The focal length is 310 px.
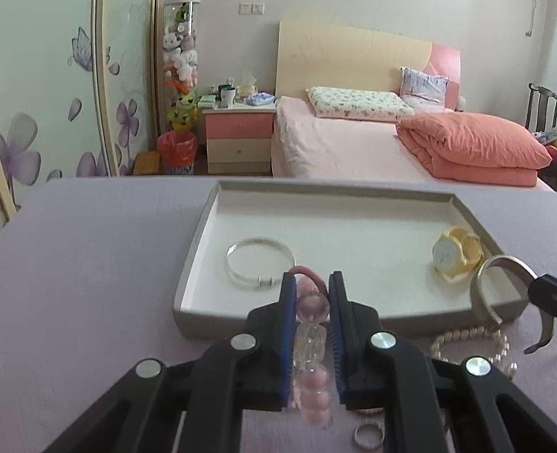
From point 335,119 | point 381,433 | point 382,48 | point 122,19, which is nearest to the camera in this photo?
point 381,433

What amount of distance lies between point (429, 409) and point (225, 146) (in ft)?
6.658

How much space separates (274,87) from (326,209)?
6.384ft

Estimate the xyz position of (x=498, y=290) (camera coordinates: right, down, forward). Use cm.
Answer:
(23.8, 7.6, 27.5)

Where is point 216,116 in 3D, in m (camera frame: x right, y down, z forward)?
(-0.404, -0.682, 1.843)

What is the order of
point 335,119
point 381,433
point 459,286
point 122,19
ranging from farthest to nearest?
point 335,119
point 122,19
point 459,286
point 381,433

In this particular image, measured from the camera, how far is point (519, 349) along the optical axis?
0.212 m

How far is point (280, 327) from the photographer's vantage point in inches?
3.19

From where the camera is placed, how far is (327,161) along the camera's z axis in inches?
49.81

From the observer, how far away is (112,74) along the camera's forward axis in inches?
50.25

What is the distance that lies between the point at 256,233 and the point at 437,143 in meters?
1.161

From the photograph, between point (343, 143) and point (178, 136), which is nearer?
point (343, 143)

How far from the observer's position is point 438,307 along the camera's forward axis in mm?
263

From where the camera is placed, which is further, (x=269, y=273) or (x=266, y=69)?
(x=266, y=69)

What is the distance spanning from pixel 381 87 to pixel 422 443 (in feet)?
7.846

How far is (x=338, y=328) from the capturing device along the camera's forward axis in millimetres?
81

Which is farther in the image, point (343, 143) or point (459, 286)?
point (343, 143)

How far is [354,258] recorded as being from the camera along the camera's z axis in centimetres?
32.2

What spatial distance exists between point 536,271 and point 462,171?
1.025 m

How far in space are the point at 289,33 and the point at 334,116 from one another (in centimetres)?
71.9

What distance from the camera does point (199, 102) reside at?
1.813 metres

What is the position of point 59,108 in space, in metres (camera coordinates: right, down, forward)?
(-0.857, -0.423, 0.909)

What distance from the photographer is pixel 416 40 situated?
73.54 inches
